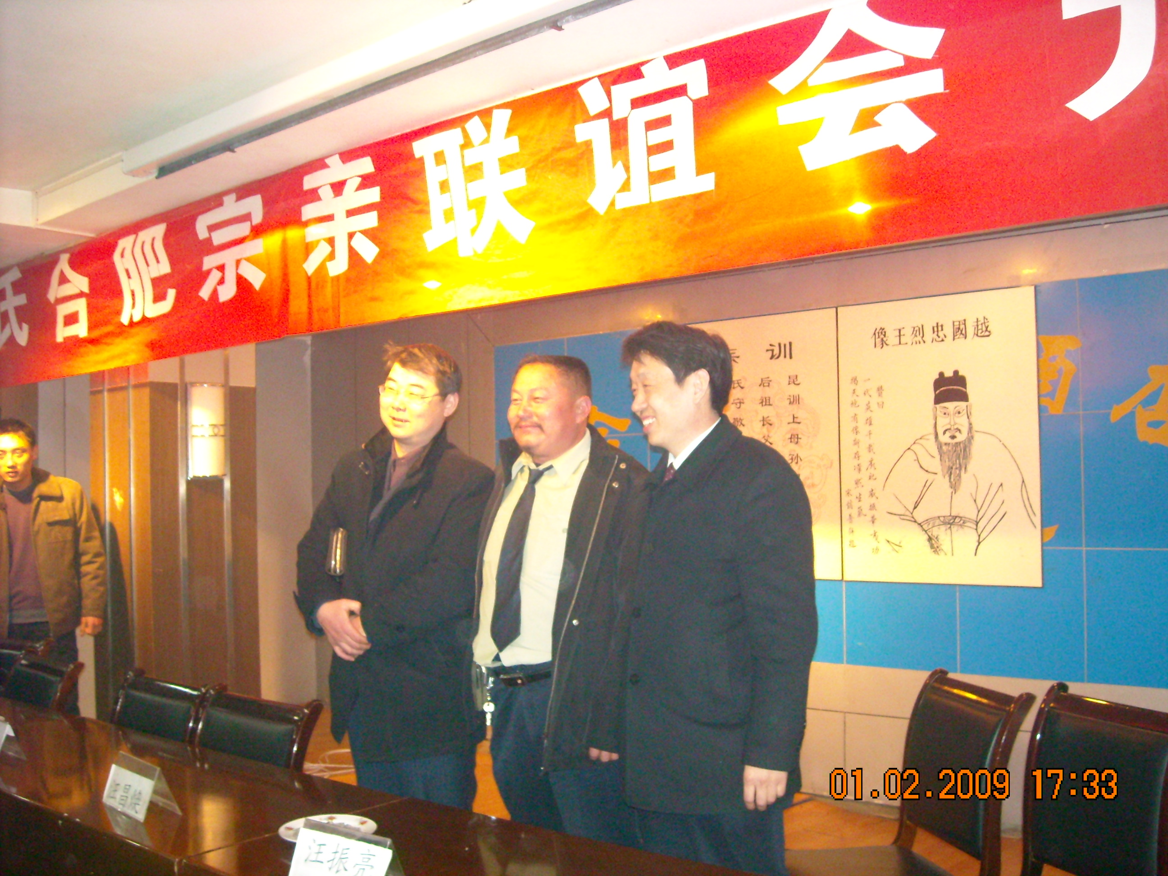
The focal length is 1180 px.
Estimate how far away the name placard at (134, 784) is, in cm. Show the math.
Opposite edges: (108, 778), (181, 812)
Actual size ≈ 16.5 cm
Size in the image = sqrt((181 - 108)^2 + (812 - 778)^2) = 81 px
Depth = focal length * actual size / size in the image = 1180 * 16.5 / 81 = 240.4 cm
